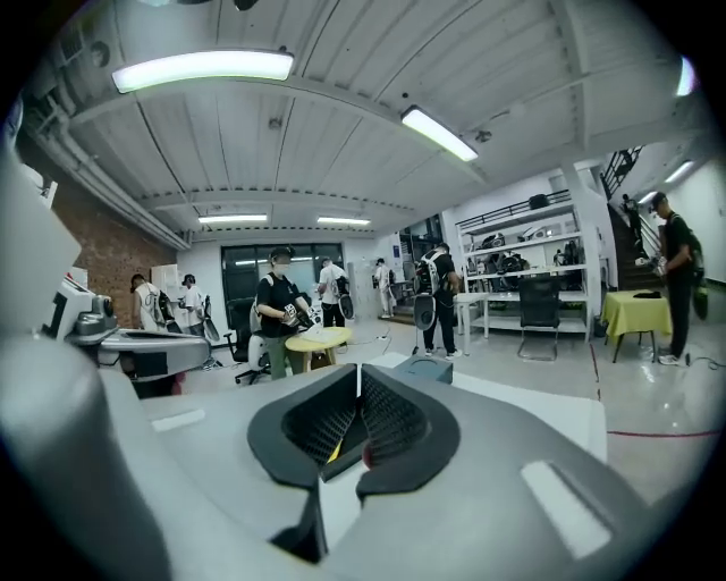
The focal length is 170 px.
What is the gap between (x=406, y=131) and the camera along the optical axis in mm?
1426

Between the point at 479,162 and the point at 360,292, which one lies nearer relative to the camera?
the point at 479,162

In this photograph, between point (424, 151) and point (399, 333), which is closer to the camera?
point (424, 151)

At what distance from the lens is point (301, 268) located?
499.2 centimetres

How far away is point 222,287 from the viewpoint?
385.5cm

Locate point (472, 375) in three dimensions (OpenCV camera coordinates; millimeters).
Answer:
(1252, 1020, 1592)

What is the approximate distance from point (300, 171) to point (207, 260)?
3583 mm

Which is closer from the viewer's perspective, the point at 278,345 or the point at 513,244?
the point at 278,345

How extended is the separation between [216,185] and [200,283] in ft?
9.327

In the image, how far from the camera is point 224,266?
157.01 inches

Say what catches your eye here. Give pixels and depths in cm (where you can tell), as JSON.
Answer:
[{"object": "yellow handle", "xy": [334, 454]}, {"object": "box", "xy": [424, 369], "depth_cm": 47.2}]

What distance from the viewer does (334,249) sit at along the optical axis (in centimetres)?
551.9

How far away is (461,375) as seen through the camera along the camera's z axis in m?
0.494

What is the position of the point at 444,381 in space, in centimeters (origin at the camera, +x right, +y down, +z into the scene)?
(24.3, 28.5, 43.3)

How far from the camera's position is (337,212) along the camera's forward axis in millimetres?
3957

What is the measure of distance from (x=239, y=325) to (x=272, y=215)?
2524mm

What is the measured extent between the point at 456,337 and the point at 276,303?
2.856 meters

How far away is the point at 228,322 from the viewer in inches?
151.24
